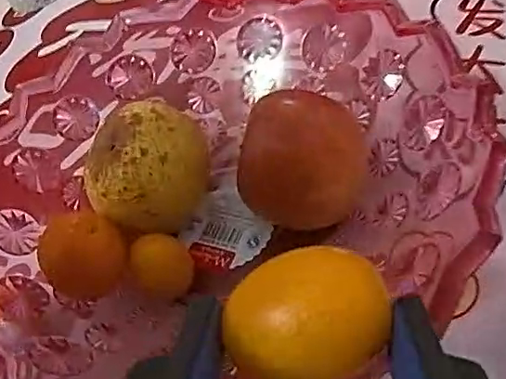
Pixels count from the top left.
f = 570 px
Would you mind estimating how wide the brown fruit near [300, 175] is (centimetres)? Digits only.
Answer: 6.1
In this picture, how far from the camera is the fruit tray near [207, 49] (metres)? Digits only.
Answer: 0.348
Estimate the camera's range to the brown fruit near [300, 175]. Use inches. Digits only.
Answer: 10.3
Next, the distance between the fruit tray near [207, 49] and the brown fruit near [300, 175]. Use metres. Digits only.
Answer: 0.130
